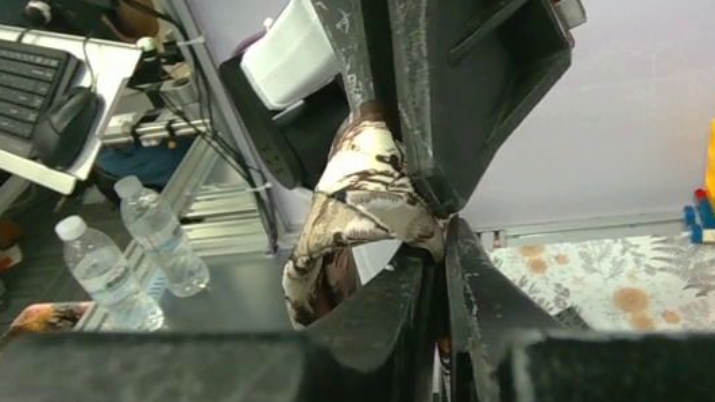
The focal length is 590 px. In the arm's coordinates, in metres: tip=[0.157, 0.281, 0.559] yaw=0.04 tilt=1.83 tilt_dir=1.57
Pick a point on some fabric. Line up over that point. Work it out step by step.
Fabric: at (370, 209)
Going straight down, the gripper lands at: (442, 226)
Gap right in the image ≈ -0.011 m
Gap up in the image ≈ -0.020 m (as if seen from straight overhead; perspective puts the point's pixel above the landing spot)
Image right, in the arm's axes = (cos(yaw), sin(yaw)) = (cos(0.04), sin(0.04)) = (0.999, 0.040)
Image up, in the arm's axes = (-sin(yaw), cos(yaw)) = (-0.040, 0.999)
Move = gap right * image right + gap up * image up = -0.011 * (0.999, 0.040) + (-0.020) * (-0.040, 0.999) = (-0.010, -0.020) m
Goal = tip + move = (0.157, 0.281) + (-0.010, -0.020) = (0.147, 0.261) m
Length of the move = sqrt((-0.010)^2 + (-0.020)^2) = 0.022 m
Lined up before the move (within 0.02 m)? 0.022 >= 0.02, so no
